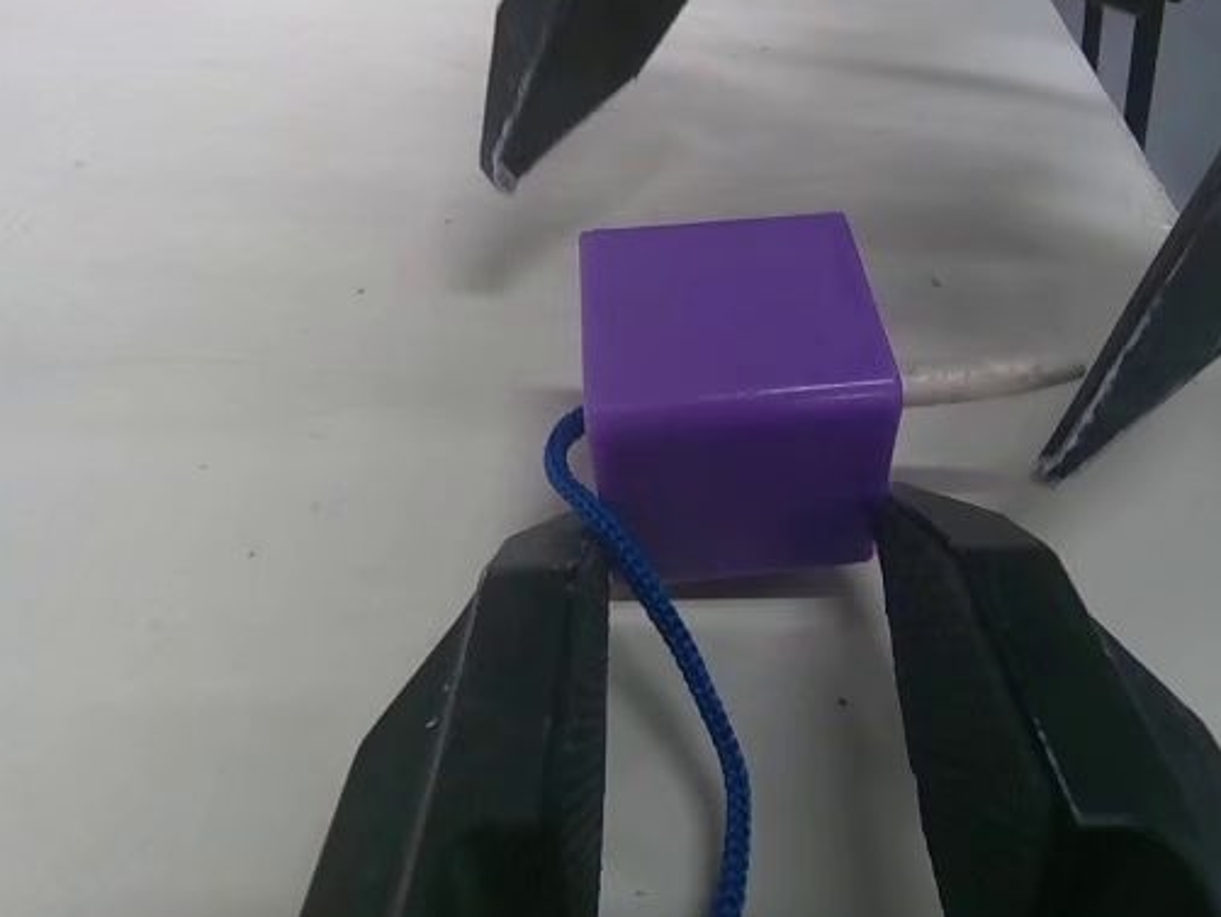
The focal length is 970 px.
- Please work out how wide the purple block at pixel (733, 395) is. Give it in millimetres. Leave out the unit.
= 29
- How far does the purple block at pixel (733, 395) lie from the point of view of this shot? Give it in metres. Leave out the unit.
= 0.090
